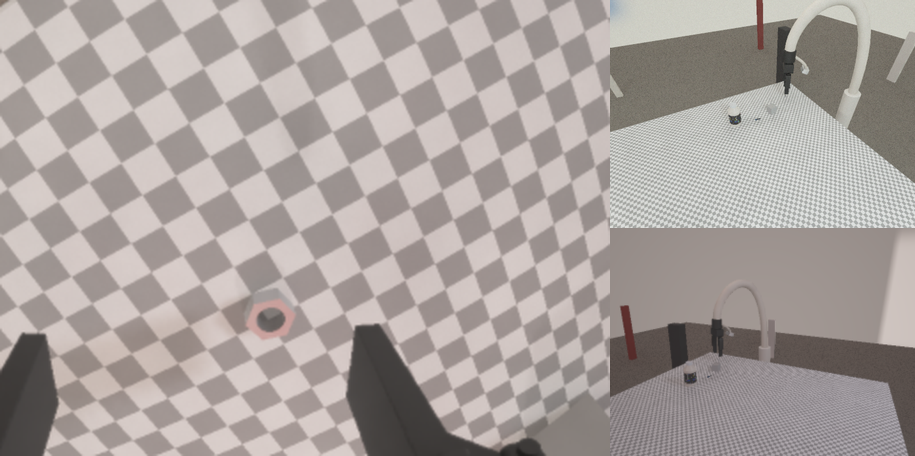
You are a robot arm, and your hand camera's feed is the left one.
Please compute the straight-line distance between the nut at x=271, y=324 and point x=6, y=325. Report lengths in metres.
~0.082 m.
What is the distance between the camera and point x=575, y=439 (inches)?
~8.0 in.
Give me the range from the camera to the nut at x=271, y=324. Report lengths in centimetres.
~16.9 cm.
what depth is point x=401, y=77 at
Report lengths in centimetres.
~14.9 cm.
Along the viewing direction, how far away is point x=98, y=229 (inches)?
~5.9 in.
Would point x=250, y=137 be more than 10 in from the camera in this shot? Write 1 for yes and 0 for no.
0
